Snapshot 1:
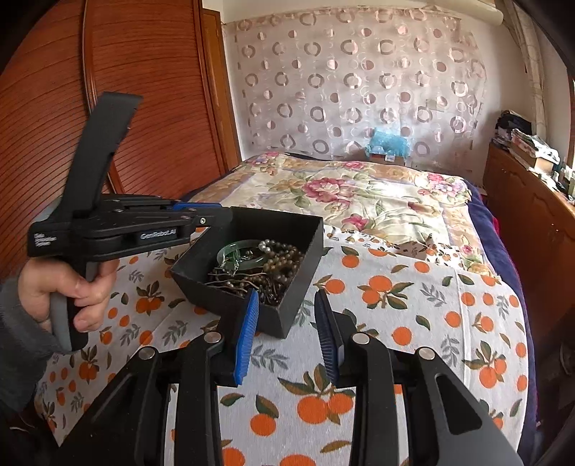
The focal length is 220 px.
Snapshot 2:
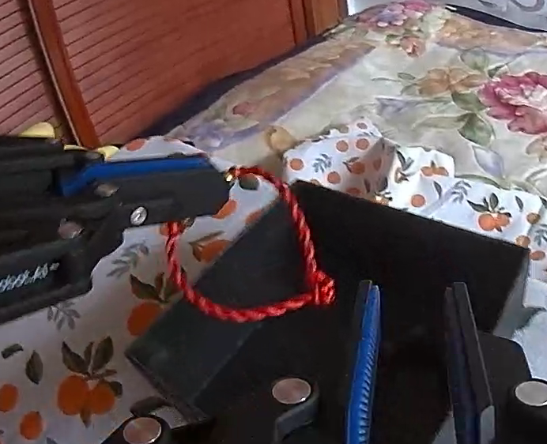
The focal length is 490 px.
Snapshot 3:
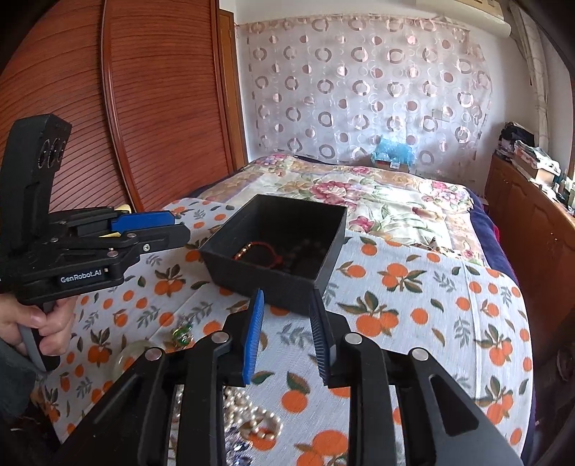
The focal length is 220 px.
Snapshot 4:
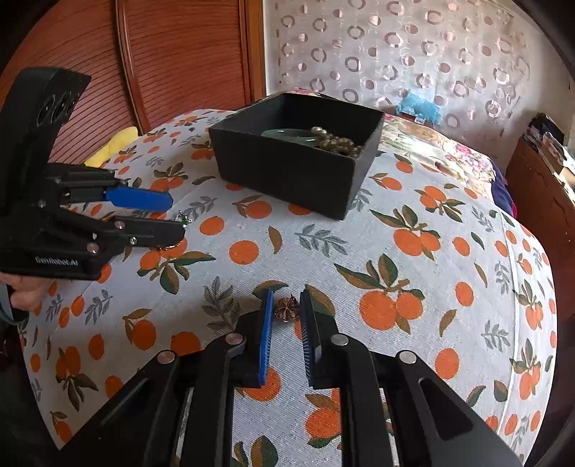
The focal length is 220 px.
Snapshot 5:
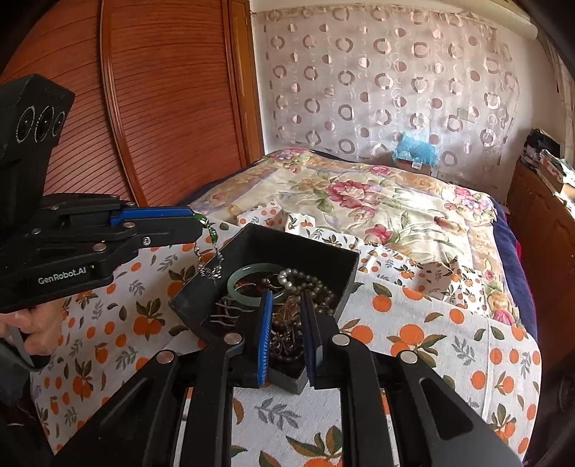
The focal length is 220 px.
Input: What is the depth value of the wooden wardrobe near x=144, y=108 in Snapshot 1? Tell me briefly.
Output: Maybe 2 ft.
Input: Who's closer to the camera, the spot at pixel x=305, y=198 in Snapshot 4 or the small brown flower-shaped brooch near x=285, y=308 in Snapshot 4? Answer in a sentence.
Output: Pretty sure it's the small brown flower-shaped brooch near x=285, y=308 in Snapshot 4.
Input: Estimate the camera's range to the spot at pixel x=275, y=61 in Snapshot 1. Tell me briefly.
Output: 5 ft.
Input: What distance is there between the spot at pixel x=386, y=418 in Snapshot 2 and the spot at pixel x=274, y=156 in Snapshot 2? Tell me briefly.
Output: Roughly 2 ft in a straight line.
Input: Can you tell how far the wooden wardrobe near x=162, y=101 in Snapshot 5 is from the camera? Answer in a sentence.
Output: It's roughly 2 ft from the lens.
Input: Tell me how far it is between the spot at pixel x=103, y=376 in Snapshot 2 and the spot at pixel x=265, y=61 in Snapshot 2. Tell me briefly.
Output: Straight line: 4 ft.
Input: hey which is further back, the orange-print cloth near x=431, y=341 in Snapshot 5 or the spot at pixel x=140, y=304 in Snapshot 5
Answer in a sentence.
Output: The spot at pixel x=140, y=304 in Snapshot 5 is deeper.
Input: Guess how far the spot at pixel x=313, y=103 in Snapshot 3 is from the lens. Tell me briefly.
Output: 6 ft or so.
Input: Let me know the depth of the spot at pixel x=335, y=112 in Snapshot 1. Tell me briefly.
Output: Somewhere near 5 ft.
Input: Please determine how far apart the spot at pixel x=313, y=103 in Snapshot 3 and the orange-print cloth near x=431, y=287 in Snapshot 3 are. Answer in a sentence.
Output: I'd say 7 ft.
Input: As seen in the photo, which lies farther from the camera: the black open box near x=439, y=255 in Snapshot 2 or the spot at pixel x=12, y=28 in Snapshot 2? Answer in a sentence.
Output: The spot at pixel x=12, y=28 in Snapshot 2 is deeper.
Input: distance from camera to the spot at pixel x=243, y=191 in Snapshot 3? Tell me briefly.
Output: About 3 ft.
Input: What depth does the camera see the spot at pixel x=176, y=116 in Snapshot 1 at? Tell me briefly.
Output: Estimated at 3 ft.
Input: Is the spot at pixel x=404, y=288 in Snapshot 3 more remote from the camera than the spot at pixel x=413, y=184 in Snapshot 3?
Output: no
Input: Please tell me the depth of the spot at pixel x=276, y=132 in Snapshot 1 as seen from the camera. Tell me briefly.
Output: 7 ft, roughly.
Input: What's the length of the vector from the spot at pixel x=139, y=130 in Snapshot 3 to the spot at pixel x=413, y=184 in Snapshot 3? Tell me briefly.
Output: roughly 5 ft
